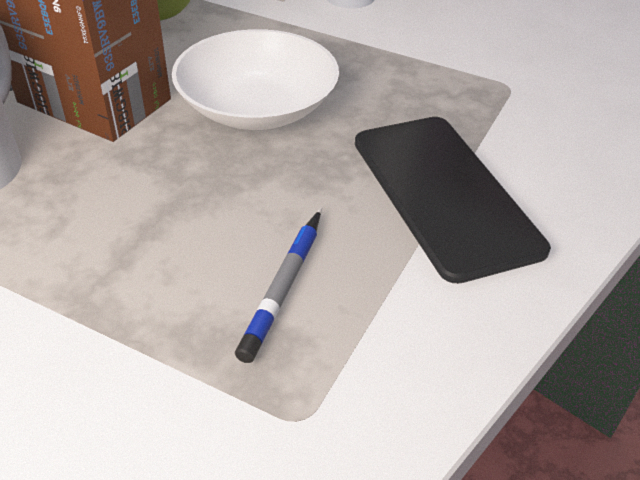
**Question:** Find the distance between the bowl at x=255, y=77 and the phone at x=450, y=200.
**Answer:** roughly 7.9 in

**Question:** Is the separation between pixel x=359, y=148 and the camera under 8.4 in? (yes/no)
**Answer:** No

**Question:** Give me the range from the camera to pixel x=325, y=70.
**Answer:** Roughly 21.6 in from the viewpoint.

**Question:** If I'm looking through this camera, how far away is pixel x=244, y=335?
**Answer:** Pixel x=244, y=335 sits about 15.1 in away.

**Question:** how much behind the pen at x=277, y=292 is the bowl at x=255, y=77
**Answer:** The bowl at x=255, y=77 sits 6.7 in further back.

